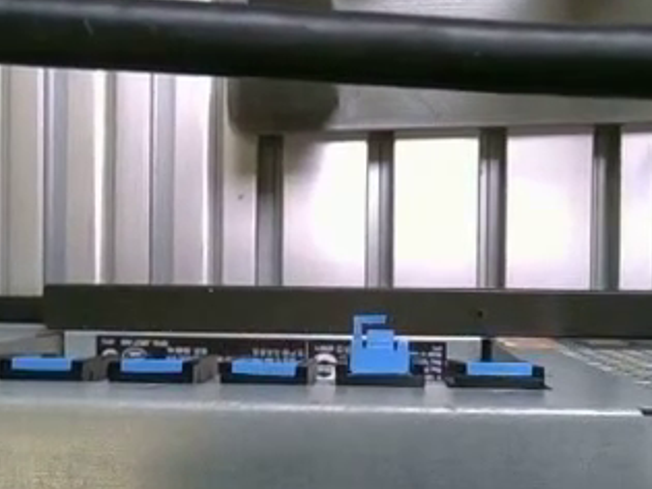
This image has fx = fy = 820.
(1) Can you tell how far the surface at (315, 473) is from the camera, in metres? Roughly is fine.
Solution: 0.12 metres
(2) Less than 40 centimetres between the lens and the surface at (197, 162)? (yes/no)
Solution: Yes
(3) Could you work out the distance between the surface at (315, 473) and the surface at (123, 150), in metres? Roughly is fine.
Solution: 0.20 metres
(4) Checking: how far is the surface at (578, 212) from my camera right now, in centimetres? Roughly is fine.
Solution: 29 centimetres
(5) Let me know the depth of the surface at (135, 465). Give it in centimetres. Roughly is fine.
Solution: 12 centimetres
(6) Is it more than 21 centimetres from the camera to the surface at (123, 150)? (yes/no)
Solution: Yes
